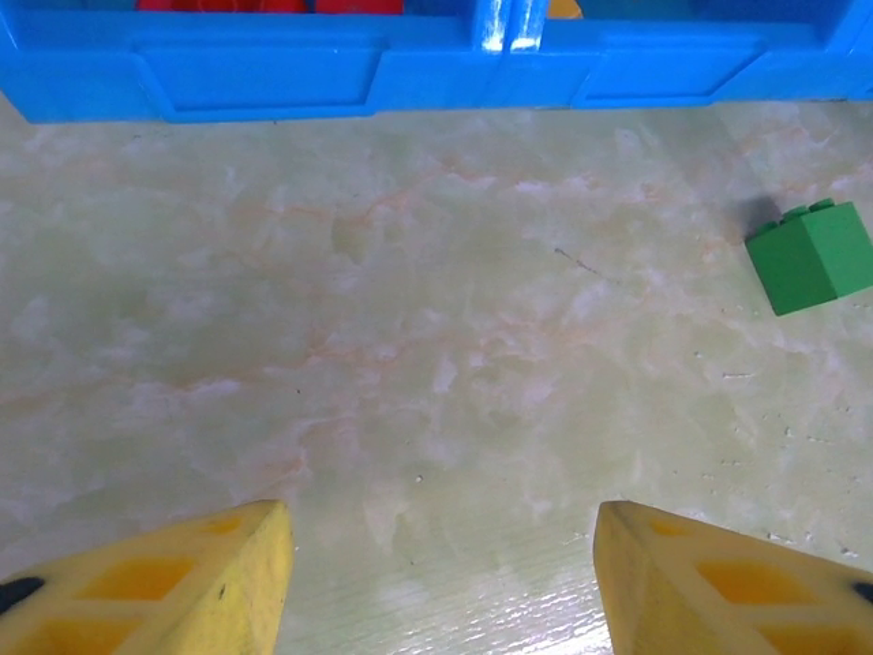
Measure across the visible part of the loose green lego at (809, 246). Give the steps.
Real span ≈ 4.2 cm
Edge pixels: (796, 209), (828, 301)
Span in the image = √((828 - 796)² + (301 - 209)²) = 97 px
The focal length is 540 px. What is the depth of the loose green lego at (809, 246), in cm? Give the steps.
Distance = focal length · real span / span in the image = 540 · 4.2 / 97 = 23.4 cm
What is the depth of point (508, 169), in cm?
23.5
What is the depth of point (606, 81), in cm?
21.0
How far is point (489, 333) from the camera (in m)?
0.216
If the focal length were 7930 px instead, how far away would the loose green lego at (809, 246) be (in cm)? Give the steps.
Distance = focal length · real span / span in the image = 7930 · 4.2 / 97 = 343.4 cm
